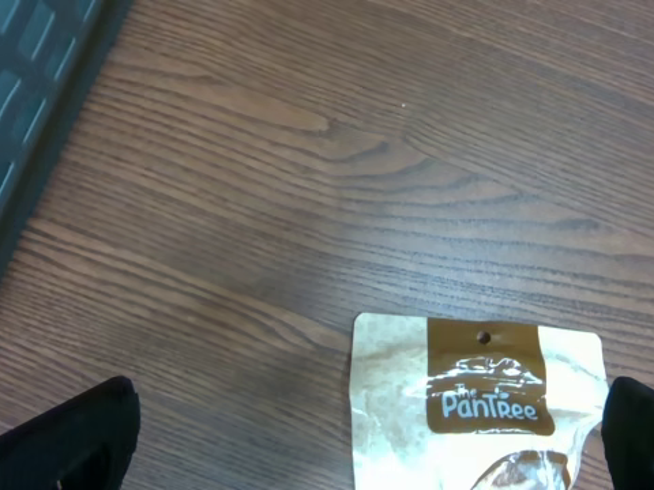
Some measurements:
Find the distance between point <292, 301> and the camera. I'd say 0.271 m.
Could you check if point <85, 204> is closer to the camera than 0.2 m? no
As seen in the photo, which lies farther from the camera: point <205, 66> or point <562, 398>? That would be point <205, 66>.
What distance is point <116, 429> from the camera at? About 0.091 m from the camera.
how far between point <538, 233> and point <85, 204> My estimate is 0.283 m.
